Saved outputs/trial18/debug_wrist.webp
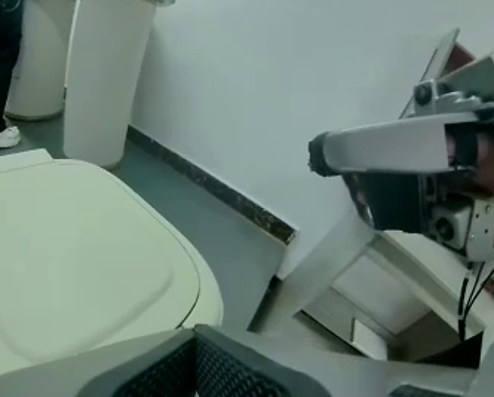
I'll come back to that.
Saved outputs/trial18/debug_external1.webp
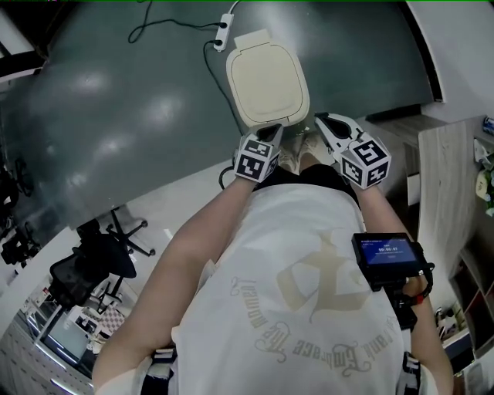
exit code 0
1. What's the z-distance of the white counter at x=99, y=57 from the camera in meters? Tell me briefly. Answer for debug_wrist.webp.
Roughly 0.630 meters from the viewpoint.
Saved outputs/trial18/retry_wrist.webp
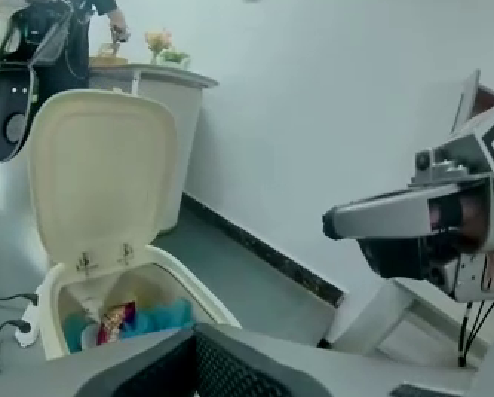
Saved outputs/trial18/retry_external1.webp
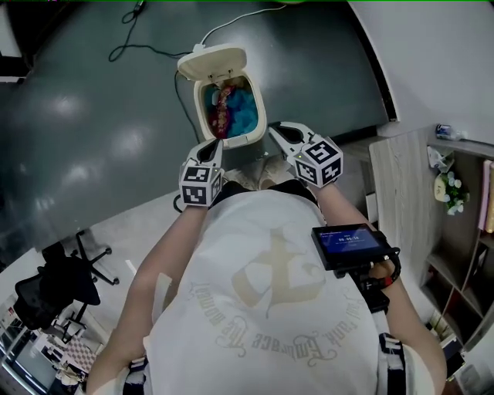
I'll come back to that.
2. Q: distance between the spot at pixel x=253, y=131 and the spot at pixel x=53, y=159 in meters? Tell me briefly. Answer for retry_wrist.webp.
I get 1.015 meters.
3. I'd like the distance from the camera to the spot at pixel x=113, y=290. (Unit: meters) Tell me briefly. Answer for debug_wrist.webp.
It's about 0.134 meters away.
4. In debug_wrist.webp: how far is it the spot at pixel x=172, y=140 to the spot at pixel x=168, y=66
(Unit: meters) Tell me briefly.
That's roughly 0.388 meters.
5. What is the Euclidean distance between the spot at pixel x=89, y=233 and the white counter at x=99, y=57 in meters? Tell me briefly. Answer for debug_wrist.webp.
Around 0.821 meters, point to point.
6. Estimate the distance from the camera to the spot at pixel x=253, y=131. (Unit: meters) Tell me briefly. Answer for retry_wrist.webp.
It's roughly 1.132 meters from the lens.
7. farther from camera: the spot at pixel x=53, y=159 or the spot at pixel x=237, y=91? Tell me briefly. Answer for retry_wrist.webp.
The spot at pixel x=237, y=91, it's more distant.
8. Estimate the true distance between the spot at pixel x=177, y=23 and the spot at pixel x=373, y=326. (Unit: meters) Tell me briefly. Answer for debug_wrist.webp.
Roughly 1.659 meters in a straight line.
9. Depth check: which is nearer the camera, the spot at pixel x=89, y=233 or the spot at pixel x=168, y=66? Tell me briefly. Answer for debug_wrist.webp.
The spot at pixel x=89, y=233 is nearer the lens.
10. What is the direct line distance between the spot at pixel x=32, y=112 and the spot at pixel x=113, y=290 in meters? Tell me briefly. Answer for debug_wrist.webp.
~1.483 meters
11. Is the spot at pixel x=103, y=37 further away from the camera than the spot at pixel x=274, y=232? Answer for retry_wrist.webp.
Yes
